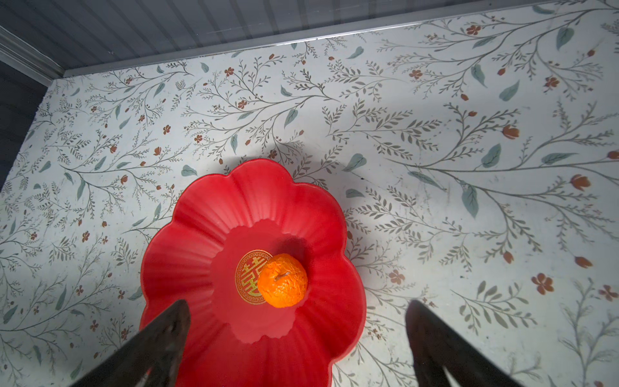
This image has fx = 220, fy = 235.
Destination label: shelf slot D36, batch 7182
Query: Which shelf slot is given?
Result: The shelf slot given is D36.
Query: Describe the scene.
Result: A red, scallop-edged dish with a gold emblem at its center holds a small, round orange object that looks like a mandarin. It sits on a pale surface patterned with leafy vines and small flowers, with a grey ridged surface beyond. Two dark, blurry gripper fingers reach in from the bottom of the view.
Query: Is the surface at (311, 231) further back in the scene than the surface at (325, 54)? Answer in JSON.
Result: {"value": false}
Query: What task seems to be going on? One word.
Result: Grasping
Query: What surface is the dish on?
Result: It is on a white surface with a printed pattern of leafy vines and small reddish-brown flowers.
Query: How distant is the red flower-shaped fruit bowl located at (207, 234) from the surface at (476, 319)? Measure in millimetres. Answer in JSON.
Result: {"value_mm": 309}
